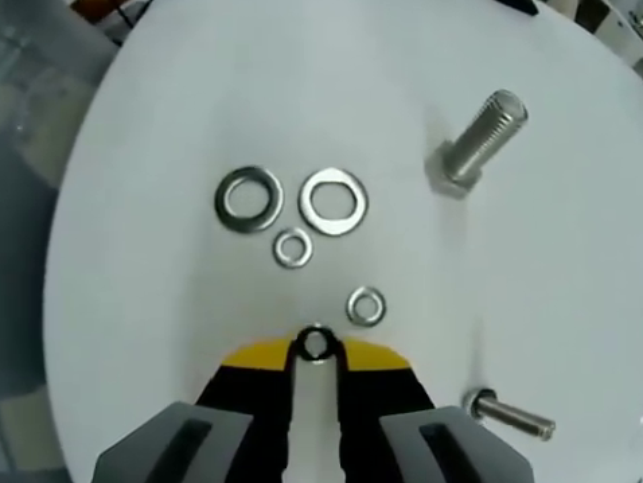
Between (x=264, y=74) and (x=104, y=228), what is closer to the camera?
(x=104, y=228)

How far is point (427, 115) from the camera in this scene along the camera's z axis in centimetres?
15.8

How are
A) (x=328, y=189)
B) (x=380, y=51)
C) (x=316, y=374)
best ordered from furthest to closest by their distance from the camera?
(x=380, y=51) → (x=328, y=189) → (x=316, y=374)

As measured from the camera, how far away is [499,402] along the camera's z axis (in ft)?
0.34

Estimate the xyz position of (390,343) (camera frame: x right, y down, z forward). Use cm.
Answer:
(3.3, 4.9, 12.7)

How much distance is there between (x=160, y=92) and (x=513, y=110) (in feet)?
0.68

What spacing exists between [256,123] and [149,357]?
14.2 centimetres

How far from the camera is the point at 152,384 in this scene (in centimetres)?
11.5

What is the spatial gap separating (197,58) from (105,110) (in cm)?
8.1

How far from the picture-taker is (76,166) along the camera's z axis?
139mm

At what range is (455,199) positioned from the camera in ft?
0.48

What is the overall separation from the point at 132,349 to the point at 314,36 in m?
0.23

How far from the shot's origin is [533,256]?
14.1 cm

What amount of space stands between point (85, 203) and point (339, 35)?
21.5 cm

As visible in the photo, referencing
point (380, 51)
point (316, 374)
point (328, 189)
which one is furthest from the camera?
point (380, 51)

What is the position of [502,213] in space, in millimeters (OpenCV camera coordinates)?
(109, -14, 146)

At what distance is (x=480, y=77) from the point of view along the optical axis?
0.17m

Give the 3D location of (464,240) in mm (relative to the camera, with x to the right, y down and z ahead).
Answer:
(77, 1, 141)

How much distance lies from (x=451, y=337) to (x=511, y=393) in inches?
2.47

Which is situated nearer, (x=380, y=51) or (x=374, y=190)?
(x=374, y=190)

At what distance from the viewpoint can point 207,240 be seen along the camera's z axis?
0.439 ft

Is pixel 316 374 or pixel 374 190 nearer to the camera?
pixel 316 374

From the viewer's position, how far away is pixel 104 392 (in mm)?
110
